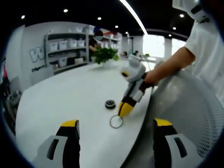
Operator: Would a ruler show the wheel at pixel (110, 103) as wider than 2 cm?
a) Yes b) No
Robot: a
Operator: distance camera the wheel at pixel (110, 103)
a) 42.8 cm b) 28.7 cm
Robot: b
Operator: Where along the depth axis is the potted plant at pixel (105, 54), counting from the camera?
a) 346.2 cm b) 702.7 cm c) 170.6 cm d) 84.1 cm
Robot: d
